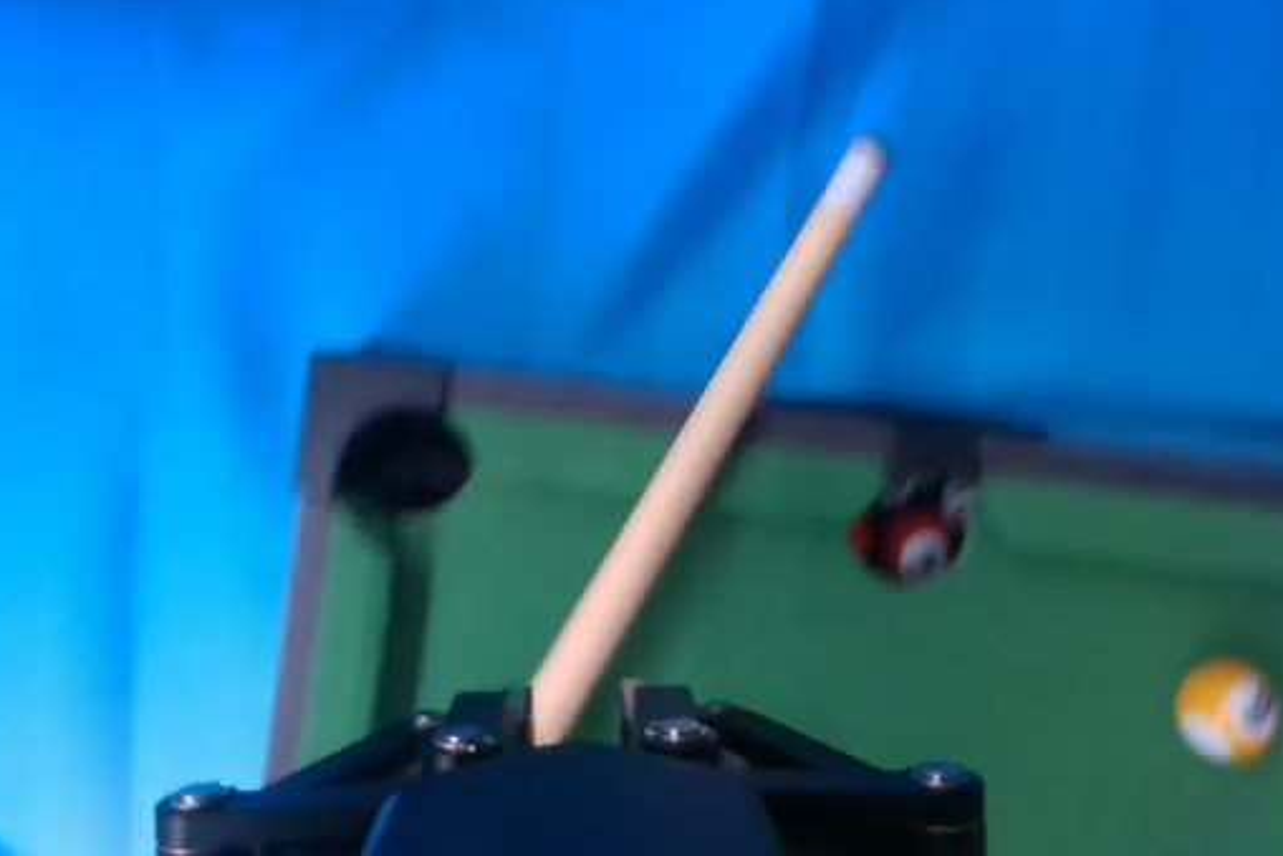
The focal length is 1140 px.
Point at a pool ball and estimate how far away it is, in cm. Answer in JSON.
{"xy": [1226, 708], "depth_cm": 31.4}
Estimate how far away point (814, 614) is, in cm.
33.7
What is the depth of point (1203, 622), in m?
0.335
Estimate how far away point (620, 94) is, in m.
0.377
